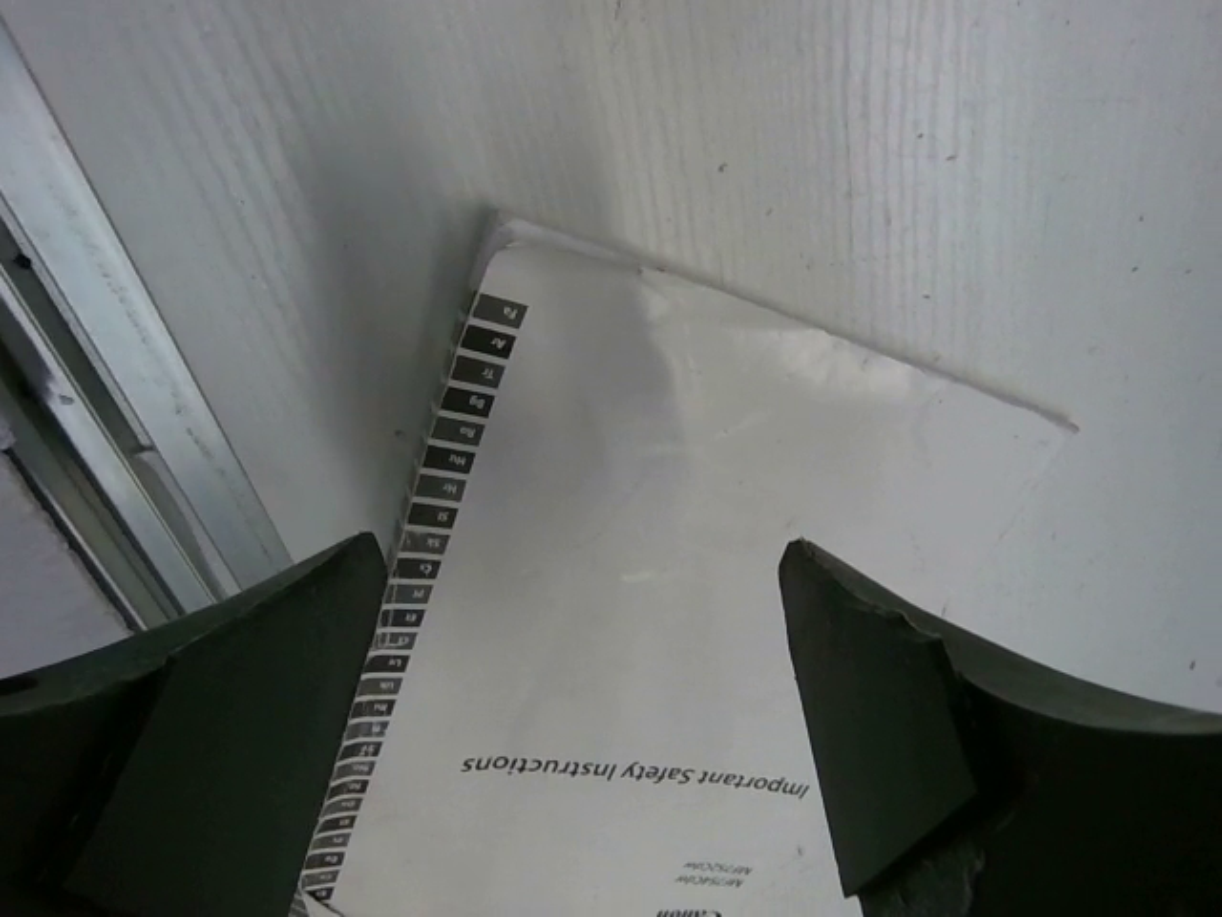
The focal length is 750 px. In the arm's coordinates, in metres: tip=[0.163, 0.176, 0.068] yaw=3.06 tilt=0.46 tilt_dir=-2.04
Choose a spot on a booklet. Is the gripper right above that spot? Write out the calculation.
Booklet: at (650, 633)
Going straight down, the gripper lands at: (554, 456)
Offset right in the picture ≈ 0.028 m
Offset up in the picture ≈ -0.066 m
Picture right, in the arm's axes = (cos(yaw), sin(yaw)) = (cos(3.06), sin(3.06)) = (-0.997, 0.082)
Picture up, in the arm's axes = (-sin(yaw), cos(yaw)) = (-0.082, -0.997)
Move = offset right * picture right + offset up * picture up = 0.028 * (-0.997, 0.082) + (-0.066) * (-0.082, -0.997) = (-0.023, 0.068) m
New position = tip + move = (0.163, 0.176) + (-0.023, 0.068) = (0.140, 0.244) m
Distance to move = sqrt((-0.023)^2 + 0.068^2) = 0.072 m
Lined up (within 0.02 m)? 0.072 >= 0.02, so no
